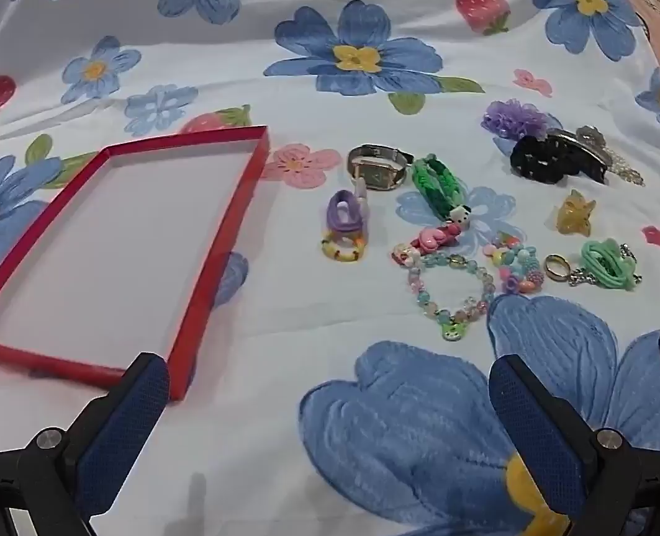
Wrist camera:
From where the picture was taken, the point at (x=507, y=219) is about 30.0 cm away.
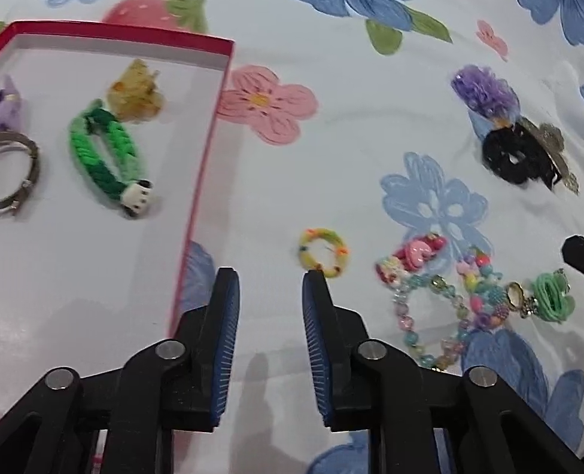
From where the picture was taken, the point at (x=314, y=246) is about 22.4 cm away.
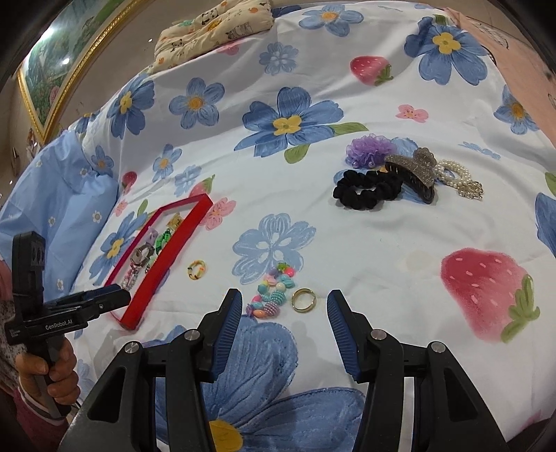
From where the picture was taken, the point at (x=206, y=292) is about 24.9 cm away.
